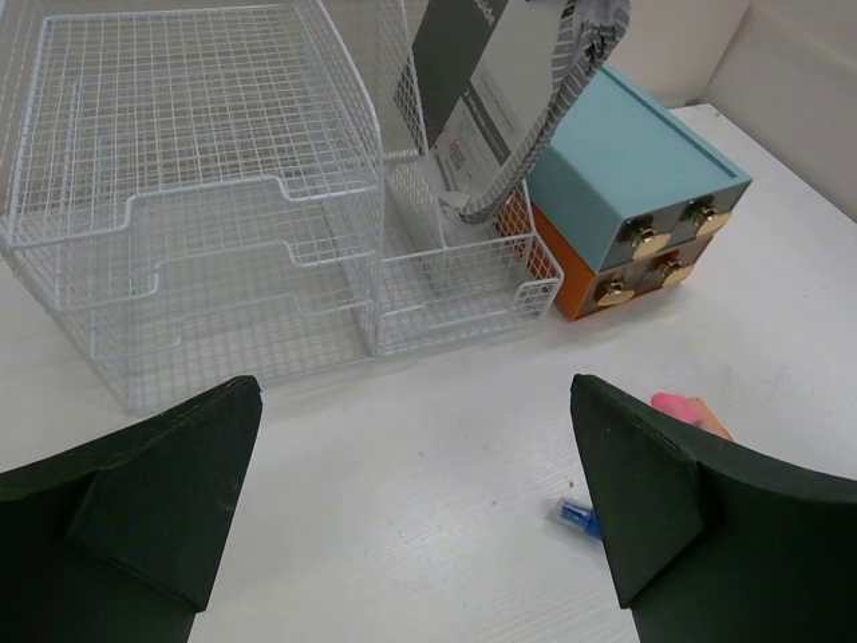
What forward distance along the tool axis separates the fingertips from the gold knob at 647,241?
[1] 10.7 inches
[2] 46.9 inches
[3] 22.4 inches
1
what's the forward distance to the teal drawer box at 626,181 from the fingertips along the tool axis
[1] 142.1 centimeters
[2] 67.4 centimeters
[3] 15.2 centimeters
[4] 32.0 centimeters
4
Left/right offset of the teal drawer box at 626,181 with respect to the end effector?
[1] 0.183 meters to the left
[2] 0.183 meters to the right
2
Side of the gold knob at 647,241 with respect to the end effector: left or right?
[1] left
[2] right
2
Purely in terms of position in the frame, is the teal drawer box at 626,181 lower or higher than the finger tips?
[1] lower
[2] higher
2
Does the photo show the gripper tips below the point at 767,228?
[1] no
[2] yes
2
